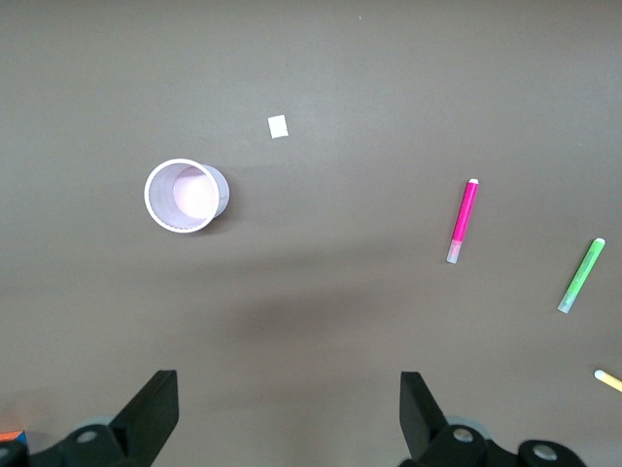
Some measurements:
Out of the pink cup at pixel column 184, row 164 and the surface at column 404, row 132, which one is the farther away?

surface at column 404, row 132

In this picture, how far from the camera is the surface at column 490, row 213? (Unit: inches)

22.9

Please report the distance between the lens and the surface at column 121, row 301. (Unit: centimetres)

56.9

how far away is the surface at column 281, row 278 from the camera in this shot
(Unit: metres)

0.579

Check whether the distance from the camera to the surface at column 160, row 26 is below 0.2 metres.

No

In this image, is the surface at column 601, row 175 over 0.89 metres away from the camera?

No

